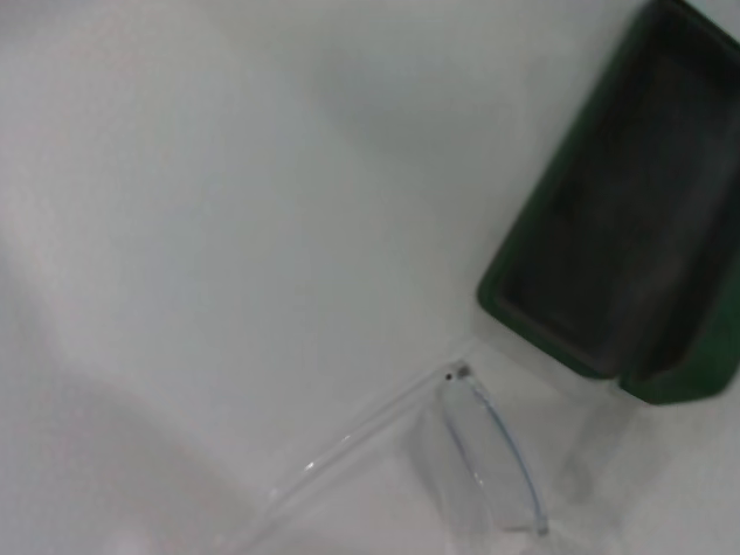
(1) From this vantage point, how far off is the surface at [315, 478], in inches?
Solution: approx. 10.8 in
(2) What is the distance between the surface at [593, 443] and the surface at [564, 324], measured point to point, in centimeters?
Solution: approx. 5.5 cm
